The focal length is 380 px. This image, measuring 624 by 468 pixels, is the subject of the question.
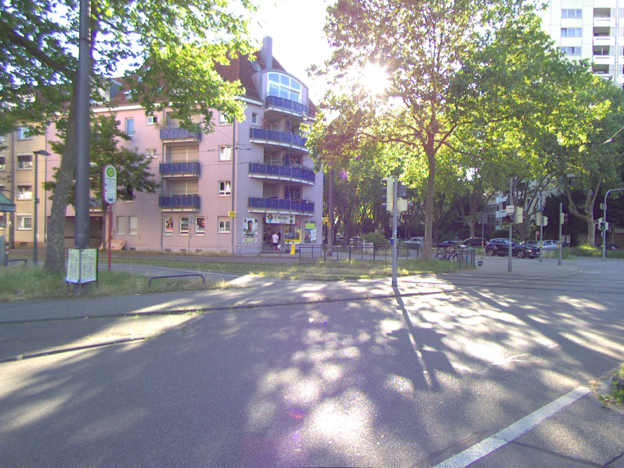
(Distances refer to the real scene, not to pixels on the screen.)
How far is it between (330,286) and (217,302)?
12.6 feet

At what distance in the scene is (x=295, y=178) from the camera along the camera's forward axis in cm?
3359

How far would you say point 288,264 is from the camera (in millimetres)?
19049

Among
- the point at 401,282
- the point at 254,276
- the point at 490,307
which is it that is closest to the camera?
the point at 490,307

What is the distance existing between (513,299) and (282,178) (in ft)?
85.2

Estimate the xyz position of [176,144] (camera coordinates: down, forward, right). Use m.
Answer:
(-7.28, 33.56, -11.50)

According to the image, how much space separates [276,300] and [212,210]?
2395 centimetres

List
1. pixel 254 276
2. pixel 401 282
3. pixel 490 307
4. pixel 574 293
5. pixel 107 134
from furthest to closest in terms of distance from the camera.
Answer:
1. pixel 107 134
2. pixel 254 276
3. pixel 401 282
4. pixel 574 293
5. pixel 490 307

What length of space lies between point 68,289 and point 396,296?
856cm

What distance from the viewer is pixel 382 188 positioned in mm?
12575

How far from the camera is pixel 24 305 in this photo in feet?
28.7

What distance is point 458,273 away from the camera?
52.3 feet

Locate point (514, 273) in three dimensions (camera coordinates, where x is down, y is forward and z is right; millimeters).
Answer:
(1627, 16002, 8733)

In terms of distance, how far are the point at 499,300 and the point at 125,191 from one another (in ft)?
96.8

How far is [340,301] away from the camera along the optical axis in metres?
9.28

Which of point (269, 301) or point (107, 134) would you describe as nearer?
point (269, 301)

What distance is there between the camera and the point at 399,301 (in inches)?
364

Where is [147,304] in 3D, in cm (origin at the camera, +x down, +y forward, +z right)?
(148, 858, -356)

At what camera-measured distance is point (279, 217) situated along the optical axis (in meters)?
33.3

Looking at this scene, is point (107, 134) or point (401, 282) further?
point (107, 134)

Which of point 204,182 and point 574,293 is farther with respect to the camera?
point 204,182

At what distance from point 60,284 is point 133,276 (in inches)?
70.4

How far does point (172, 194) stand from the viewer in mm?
32254
